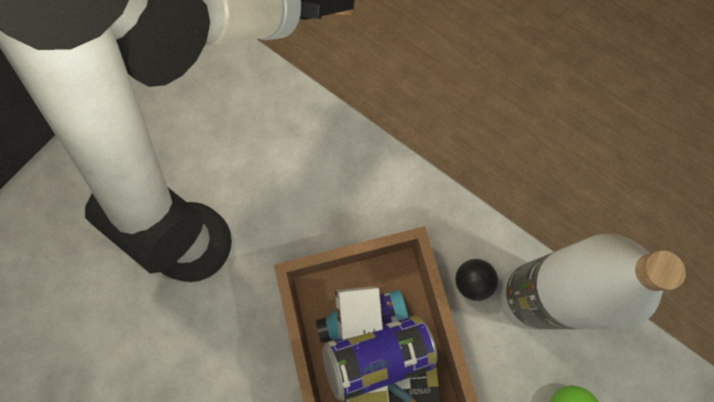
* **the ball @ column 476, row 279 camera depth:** 25 in
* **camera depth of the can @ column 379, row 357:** 21 in
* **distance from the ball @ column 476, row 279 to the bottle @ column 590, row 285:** 8 in
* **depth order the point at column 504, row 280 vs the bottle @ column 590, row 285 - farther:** the point at column 504, row 280
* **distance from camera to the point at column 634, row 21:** 61 in
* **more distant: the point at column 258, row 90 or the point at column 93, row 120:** the point at column 258, row 90
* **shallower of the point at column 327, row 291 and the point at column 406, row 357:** the point at column 406, row 357
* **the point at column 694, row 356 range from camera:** 26 in
